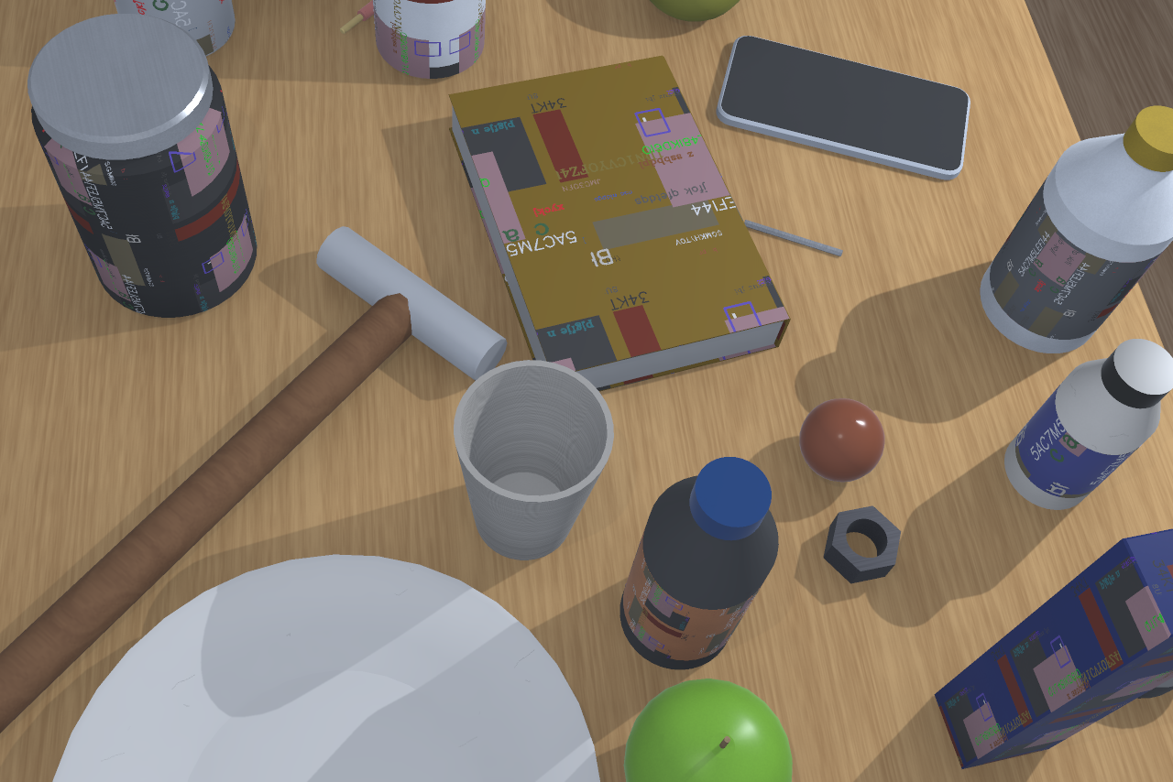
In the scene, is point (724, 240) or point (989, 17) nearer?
point (724, 240)

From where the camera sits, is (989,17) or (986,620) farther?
(989,17)

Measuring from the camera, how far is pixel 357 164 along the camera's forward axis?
28.23 inches

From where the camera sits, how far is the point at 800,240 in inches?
28.17

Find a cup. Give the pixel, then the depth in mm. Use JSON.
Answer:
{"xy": [531, 453], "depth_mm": 611}

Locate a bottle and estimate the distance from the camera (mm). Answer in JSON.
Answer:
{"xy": [1085, 237], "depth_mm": 615}

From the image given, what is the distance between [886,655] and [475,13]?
42.5 centimetres

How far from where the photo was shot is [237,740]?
547mm

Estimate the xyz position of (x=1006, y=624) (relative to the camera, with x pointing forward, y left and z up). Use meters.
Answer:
(0.613, -0.208, -0.116)

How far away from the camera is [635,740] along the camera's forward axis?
1.710 ft

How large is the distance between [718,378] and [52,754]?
0.370m

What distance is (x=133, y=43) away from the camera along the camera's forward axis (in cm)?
56.0

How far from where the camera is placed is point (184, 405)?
2.067 ft

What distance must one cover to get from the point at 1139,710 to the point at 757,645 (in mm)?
188

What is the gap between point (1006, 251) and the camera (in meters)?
0.679

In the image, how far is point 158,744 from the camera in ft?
1.761

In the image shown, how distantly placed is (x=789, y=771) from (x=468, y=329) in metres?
0.269

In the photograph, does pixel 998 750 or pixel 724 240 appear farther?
pixel 724 240

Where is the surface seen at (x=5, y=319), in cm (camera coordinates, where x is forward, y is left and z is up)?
(64.5, 30.3, 3.8)
